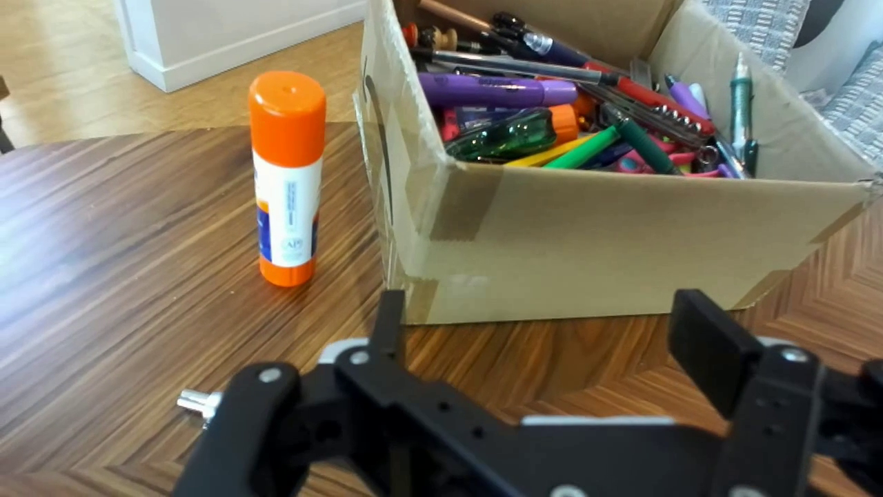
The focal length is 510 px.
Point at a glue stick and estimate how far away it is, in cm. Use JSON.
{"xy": [286, 97], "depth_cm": 17.9}
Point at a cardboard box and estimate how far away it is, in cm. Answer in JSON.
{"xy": [519, 244], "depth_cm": 21.5}
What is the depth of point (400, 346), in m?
0.135
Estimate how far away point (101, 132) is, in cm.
164.3
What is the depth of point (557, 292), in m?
0.253
